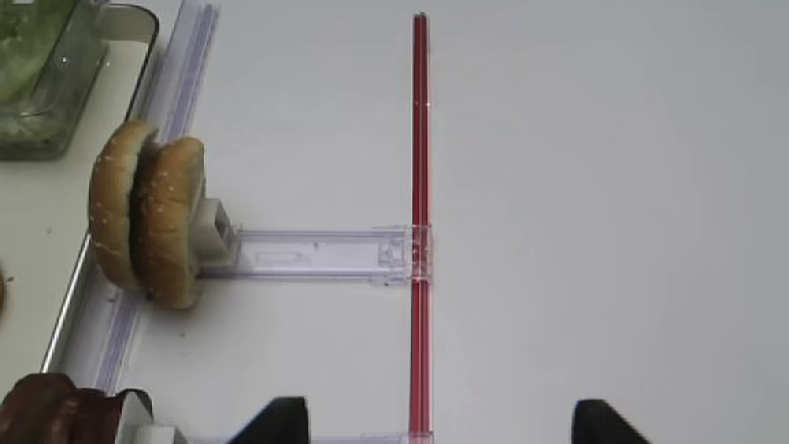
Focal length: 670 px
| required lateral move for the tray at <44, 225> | left |
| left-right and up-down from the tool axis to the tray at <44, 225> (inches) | left by 9.3 and down by 2.3 |
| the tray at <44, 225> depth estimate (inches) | 16.0 |
